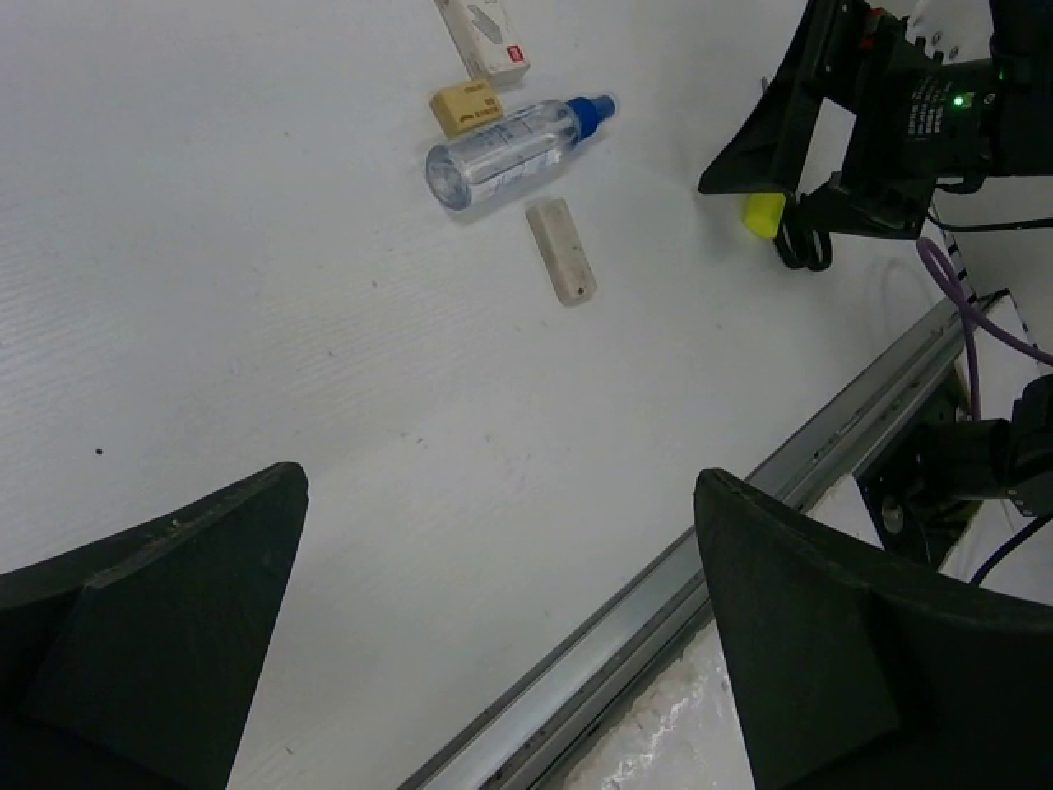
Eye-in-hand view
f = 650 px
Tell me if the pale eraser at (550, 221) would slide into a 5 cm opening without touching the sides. Yes
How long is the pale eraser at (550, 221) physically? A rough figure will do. Probably 6 cm.
